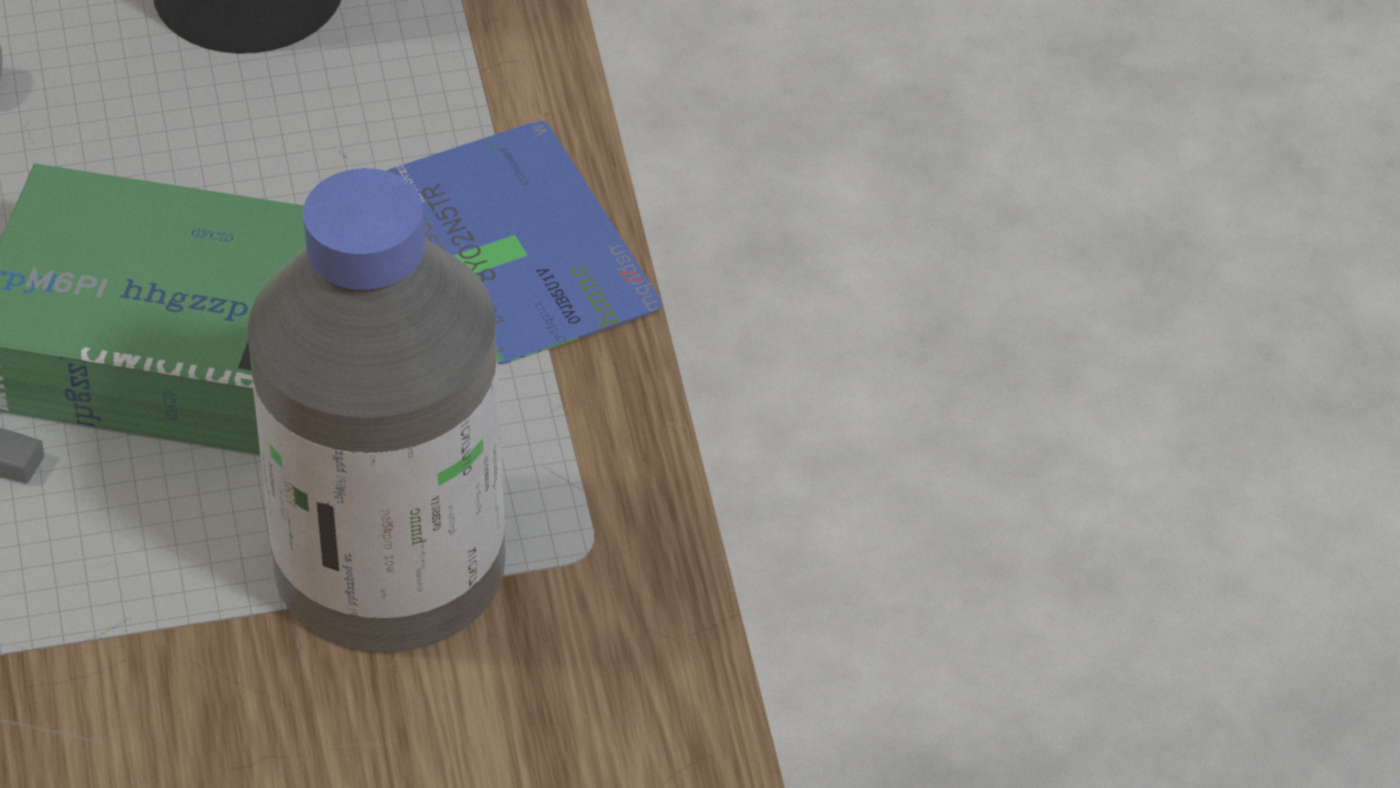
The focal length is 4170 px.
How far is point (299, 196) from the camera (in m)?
1.242
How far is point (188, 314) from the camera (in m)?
1.169
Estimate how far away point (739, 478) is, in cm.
209.3
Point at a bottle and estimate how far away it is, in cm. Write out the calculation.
Position in the image: (378, 423)
Endpoints: (257, 421), (498, 398)
Size in pixels = √((498 - 257)² + (421 - 398)²) = 242 px
Physical size ≈ 6.3 cm
Distance from the camera = focal length × physical size / size in pixels = 4170 × 6.3 / 242 = 108.6 cm
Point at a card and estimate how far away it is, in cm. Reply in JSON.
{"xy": [530, 238], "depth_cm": 123.0}
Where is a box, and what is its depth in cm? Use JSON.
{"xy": [137, 304], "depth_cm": 117.2}
